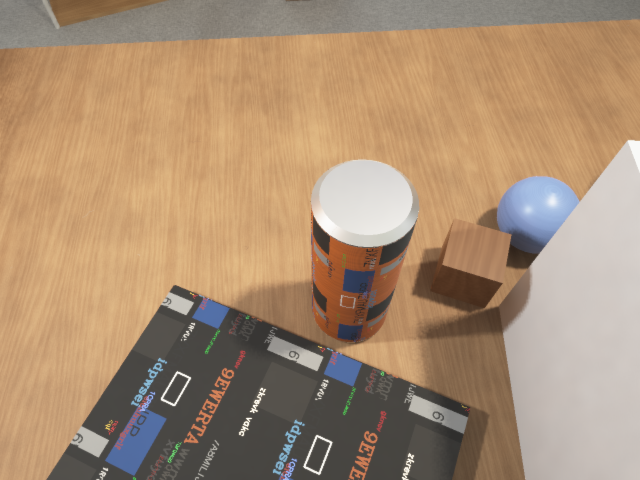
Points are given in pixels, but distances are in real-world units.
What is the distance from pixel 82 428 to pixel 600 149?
0.458 metres

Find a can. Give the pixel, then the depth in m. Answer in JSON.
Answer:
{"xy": [358, 245], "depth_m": 0.224}

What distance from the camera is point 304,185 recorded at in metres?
0.407

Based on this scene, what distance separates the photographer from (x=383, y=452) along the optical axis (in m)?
0.283

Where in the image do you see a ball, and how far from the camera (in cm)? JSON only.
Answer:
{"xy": [535, 211], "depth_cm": 33.3}

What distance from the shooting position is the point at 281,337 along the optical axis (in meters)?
0.319

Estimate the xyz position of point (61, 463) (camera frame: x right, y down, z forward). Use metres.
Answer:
(-0.148, 0.128, 0.278)

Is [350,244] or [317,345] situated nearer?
[350,244]

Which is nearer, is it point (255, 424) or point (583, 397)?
point (583, 397)

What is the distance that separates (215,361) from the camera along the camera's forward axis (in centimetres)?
31.0

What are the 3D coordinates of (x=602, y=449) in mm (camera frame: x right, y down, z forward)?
(124, 92, 213)

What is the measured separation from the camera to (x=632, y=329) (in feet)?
0.645

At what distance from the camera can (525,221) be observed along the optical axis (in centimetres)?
33.7

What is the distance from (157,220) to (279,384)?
170mm

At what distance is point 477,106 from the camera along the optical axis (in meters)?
0.459

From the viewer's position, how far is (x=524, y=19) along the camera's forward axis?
72.07 inches

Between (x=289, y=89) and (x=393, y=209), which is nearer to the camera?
(x=393, y=209)

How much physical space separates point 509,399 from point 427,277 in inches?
3.89

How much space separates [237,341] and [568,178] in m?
0.306
